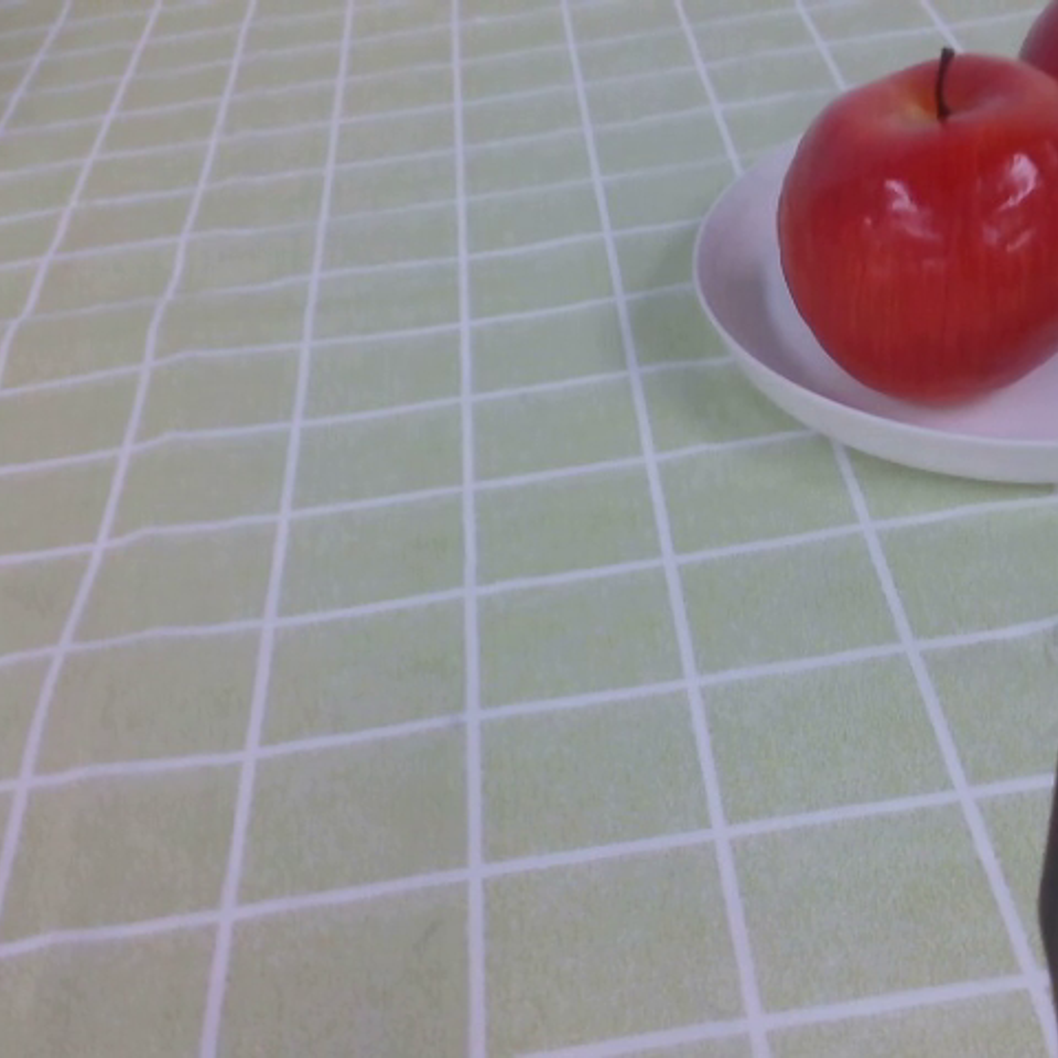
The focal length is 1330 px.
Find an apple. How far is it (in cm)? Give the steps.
Position in the image: (948, 192)
Endpoints: (890, 75), (1016, 378)
Size in pixels = √((1016 − 890)² + (378 − 75)²) = 328 px
Actual size ≈ 8.1 cm
Depth = focal length × actual size / size in pixels = 1330 × 8.1 / 328 = 32.8 cm
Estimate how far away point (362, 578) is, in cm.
33.0
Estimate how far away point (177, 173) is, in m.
0.511
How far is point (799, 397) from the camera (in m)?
0.340
